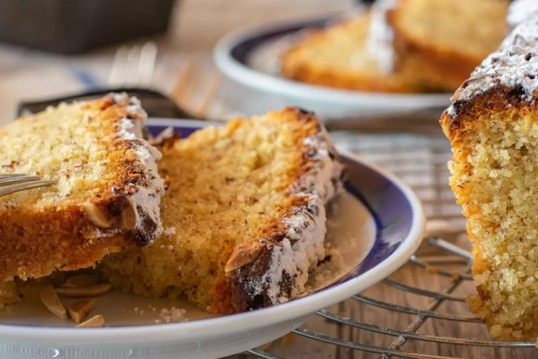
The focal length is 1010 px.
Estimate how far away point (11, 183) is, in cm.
37.4
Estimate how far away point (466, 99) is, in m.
0.376
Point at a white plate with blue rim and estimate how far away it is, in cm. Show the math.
Location: (325, 102)
Edges: (217, 45), (438, 116)
Apparent size = sqrt((438 - 217)**2 + (116 - 45)**2) = 232 px
Actual size ~ 15.1 cm
Distance from the camera = focal length * actual size / apparent size = 1010 * 15.1 / 232 = 65.7 cm
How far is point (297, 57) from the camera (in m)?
0.716
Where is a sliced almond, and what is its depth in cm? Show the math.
Location: (84, 291)
Edges: (57, 293), (110, 289)
Apparent size = sqrt((110 - 57)**2 + (293 - 289)**2) = 53 px
Actual size ~ 2.0 cm
Distance from the camera = focal length * actual size / apparent size = 1010 * 2.0 / 53 = 38.1 cm
